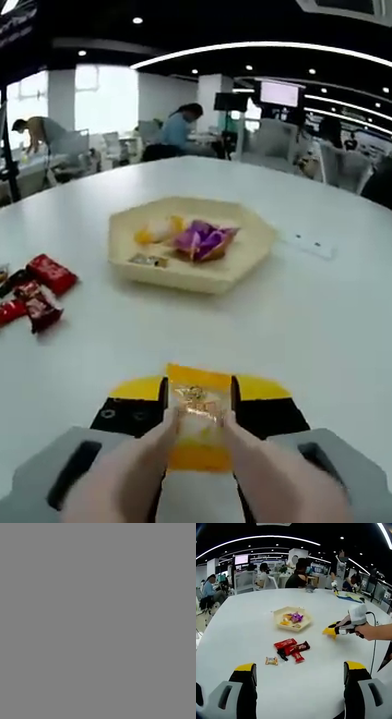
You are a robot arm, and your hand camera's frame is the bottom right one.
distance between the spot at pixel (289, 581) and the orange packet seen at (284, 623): 94.5 cm
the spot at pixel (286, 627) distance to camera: 39.0 cm
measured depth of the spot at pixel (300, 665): 25.8 cm
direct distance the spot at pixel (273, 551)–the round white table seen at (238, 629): 666.0 cm
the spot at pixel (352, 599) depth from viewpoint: 102.3 cm
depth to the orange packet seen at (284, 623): 42.0 cm
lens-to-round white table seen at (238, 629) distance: 37.8 cm
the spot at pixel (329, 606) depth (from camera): 69.0 cm
